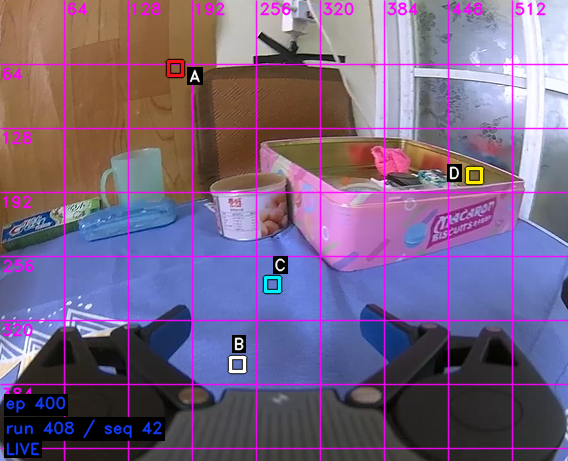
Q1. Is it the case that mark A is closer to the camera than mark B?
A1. no

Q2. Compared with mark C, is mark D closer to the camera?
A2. no

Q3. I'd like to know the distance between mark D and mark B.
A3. 17.4 inches

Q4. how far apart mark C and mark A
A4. 17.0 inches

